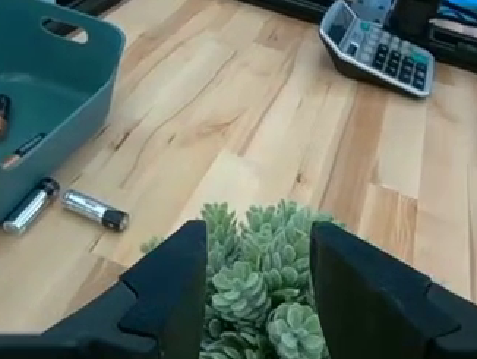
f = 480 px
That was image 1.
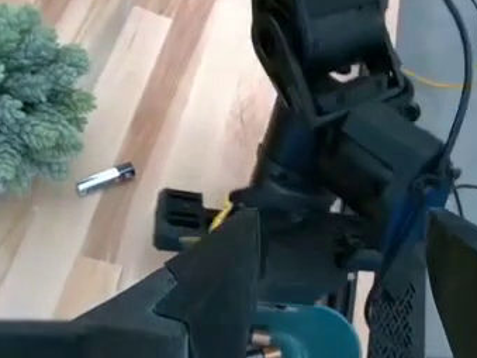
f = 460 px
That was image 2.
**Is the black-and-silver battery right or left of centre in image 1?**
Left.

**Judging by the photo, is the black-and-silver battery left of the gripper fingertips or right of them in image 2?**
Left.

